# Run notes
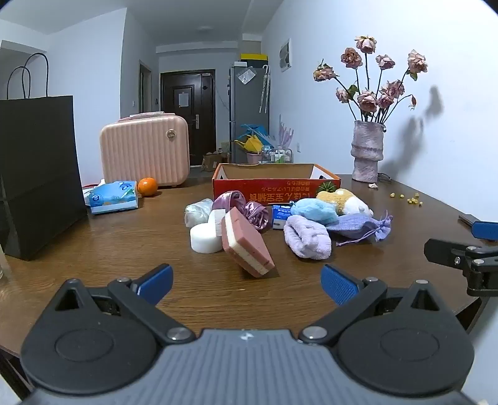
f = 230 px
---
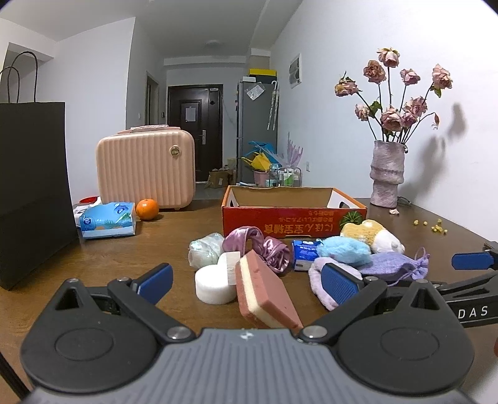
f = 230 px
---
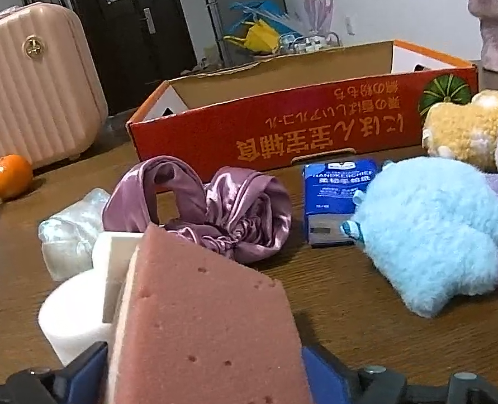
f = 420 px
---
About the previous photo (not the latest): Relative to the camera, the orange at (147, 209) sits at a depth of 582mm.
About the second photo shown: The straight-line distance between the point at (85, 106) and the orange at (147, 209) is 2810mm.
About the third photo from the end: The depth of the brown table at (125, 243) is 405mm.
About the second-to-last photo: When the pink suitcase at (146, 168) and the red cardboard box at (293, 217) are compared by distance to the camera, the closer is the red cardboard box.
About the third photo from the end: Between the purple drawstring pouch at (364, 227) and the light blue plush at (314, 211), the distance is 105mm.
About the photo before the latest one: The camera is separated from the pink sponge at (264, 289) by 219mm.
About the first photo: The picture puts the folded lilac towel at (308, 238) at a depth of 341mm.
